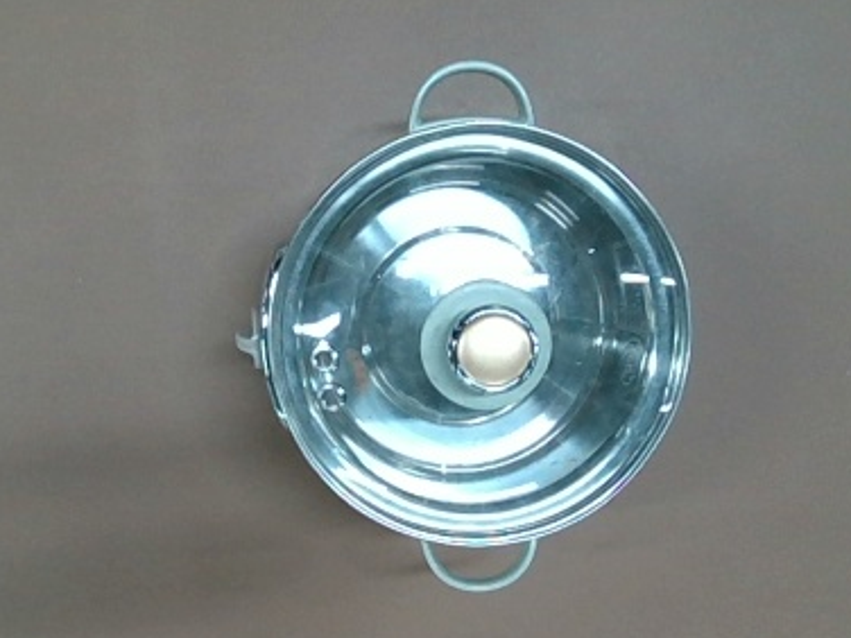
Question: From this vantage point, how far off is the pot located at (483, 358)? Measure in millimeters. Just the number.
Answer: 446

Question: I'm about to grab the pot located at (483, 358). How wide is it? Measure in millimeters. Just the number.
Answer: 240

